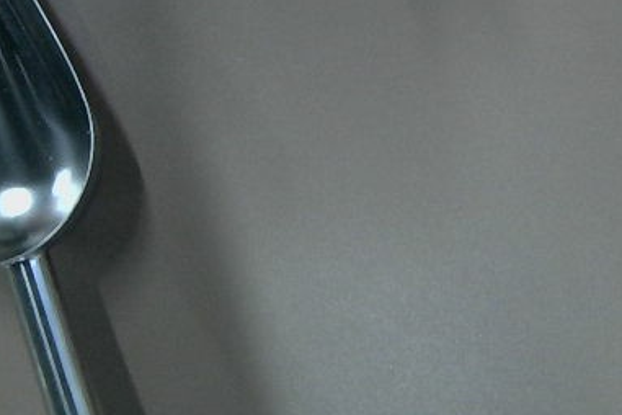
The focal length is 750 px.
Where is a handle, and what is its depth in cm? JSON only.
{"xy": [69, 402], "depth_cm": 30.6}
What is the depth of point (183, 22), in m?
0.350
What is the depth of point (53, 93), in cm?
32.9
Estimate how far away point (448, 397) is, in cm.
35.7
